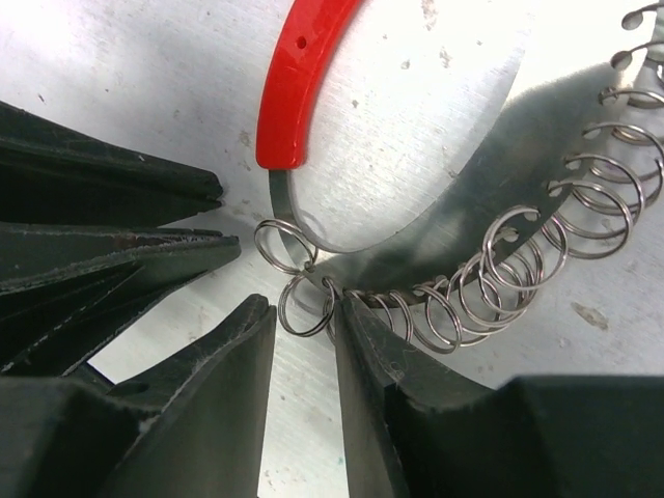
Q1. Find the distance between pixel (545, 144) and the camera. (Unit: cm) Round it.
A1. Around 12 cm

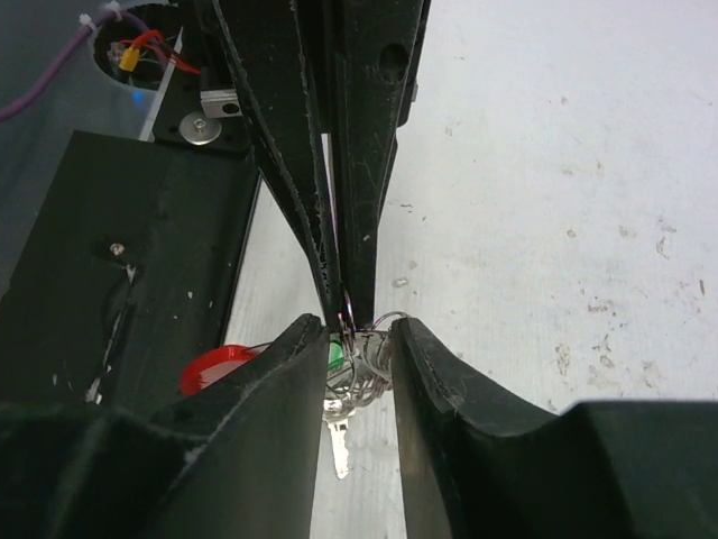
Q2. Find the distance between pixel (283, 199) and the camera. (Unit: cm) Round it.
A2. Around 15 cm

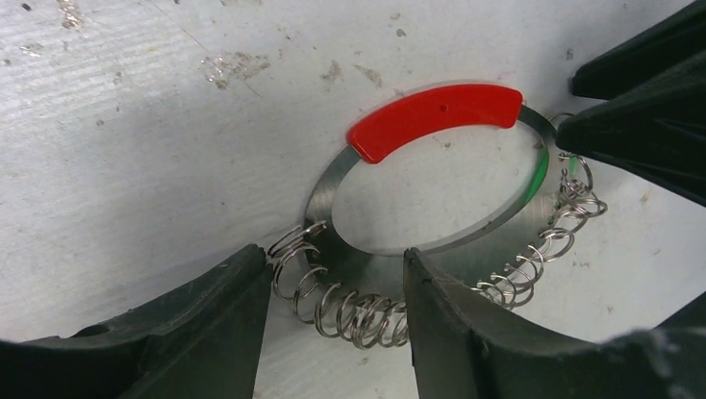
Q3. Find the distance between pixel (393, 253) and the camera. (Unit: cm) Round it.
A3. Around 18 cm

